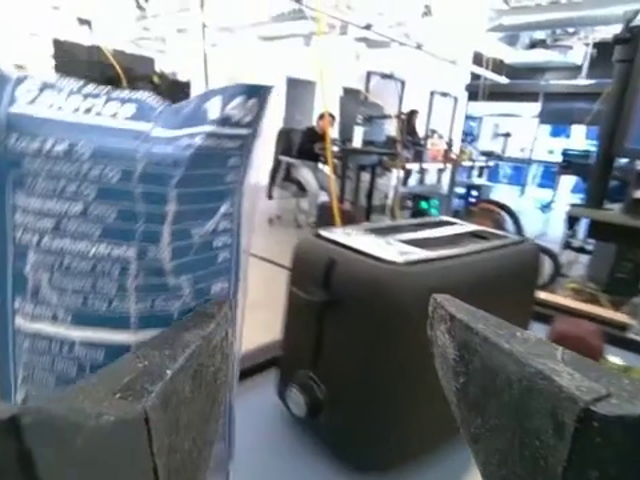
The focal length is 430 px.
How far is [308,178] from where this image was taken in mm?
4704

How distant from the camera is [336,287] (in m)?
0.332

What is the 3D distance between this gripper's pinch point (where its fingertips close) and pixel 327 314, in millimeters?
233

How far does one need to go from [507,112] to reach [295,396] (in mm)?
4974

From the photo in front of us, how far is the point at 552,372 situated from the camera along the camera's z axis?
0.227ft

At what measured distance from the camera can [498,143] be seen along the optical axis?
468.4cm

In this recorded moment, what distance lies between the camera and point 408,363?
320 mm

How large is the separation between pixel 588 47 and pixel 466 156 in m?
1.669

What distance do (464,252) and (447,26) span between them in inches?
205.79

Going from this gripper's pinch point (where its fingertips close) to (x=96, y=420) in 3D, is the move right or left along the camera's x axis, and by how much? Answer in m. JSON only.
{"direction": "left", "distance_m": 0.029}

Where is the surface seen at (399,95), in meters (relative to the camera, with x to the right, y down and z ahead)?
(0.855, -1.574, 4.767)

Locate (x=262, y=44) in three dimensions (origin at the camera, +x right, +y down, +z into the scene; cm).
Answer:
(-65.2, -217.8, 478.3)

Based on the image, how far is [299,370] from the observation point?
14.43 inches

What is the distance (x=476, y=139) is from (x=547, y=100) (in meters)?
0.756

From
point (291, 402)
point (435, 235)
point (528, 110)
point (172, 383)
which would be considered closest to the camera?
point (172, 383)

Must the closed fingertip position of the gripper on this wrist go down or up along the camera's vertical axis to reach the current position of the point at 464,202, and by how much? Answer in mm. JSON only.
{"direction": "up", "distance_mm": 428}

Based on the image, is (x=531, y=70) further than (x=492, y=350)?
Yes

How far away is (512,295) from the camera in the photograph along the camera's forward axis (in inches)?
15.82

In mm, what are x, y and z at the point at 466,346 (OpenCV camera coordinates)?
(29, 21, 88)

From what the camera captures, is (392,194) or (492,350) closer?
(492,350)

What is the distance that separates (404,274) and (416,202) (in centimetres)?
466.5

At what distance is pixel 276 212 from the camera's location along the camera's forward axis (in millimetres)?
4908

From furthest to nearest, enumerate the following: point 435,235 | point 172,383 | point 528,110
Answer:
point 528,110
point 435,235
point 172,383

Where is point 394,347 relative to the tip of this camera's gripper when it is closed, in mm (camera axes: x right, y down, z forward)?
(50, 57, 204)

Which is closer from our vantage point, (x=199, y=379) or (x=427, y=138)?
(x=199, y=379)

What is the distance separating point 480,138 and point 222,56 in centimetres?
297.5

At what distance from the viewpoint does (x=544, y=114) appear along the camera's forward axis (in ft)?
14.937
